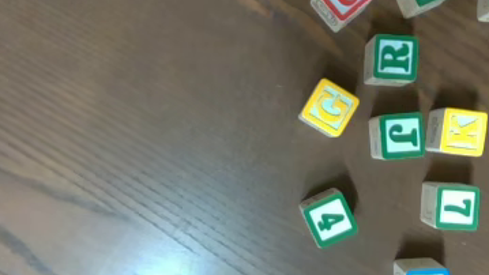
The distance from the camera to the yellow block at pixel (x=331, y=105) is 12 inches.
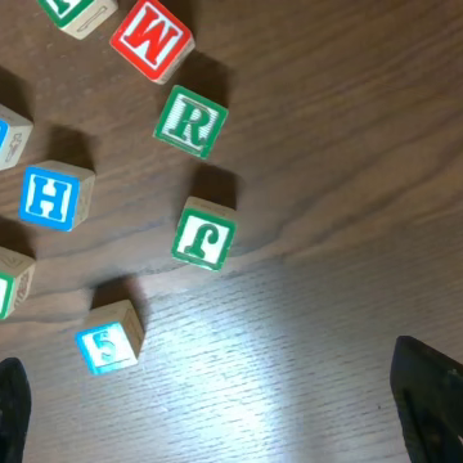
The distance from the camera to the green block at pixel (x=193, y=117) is 8 inches.
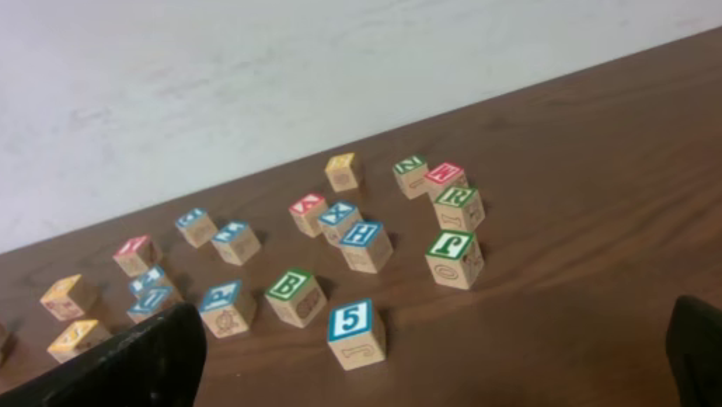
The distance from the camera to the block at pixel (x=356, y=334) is 11 inches.
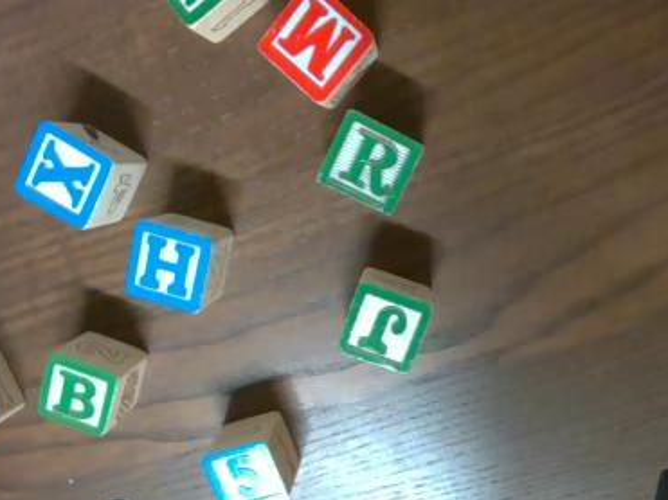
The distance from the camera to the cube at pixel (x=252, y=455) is 10 inches.
